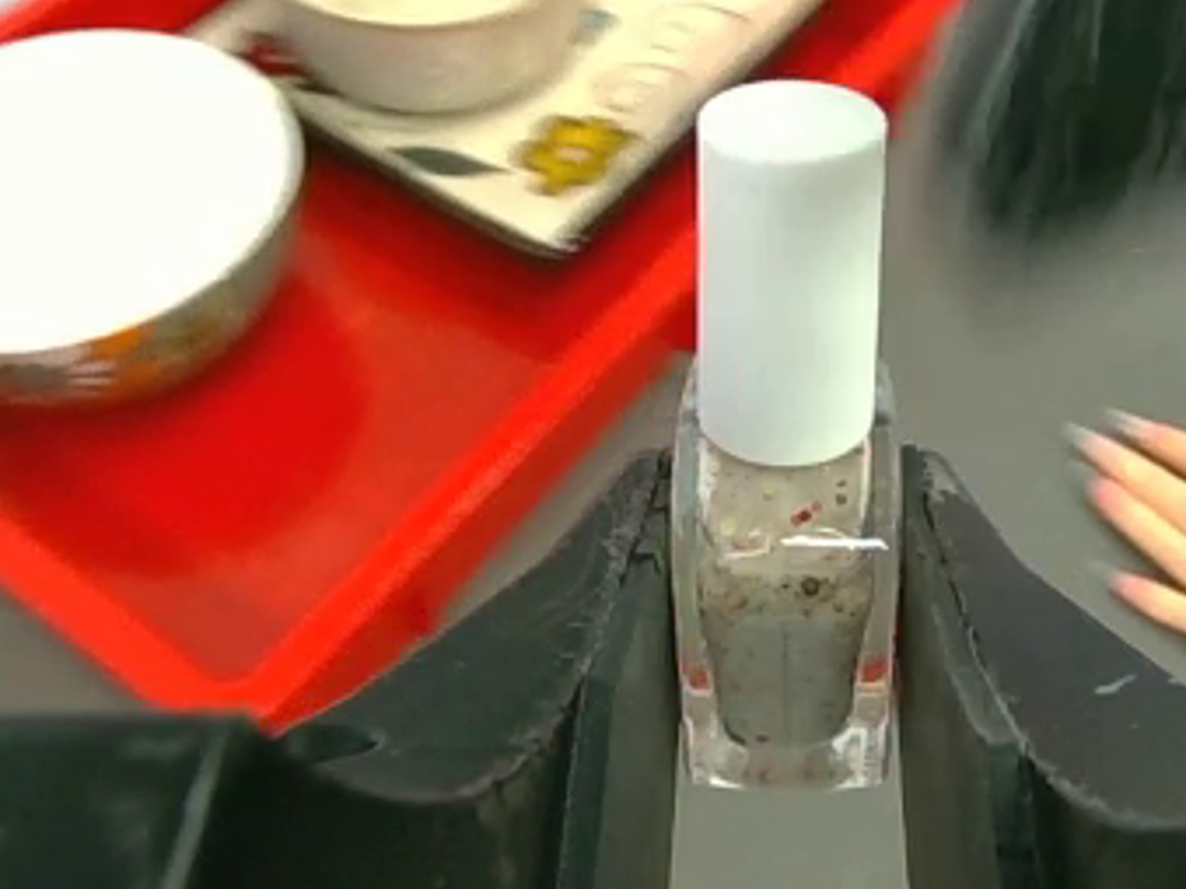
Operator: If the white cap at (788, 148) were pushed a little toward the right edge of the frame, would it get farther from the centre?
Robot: yes
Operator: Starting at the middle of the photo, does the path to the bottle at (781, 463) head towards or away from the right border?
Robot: towards
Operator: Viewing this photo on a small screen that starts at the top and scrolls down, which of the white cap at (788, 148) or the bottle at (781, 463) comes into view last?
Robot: the bottle
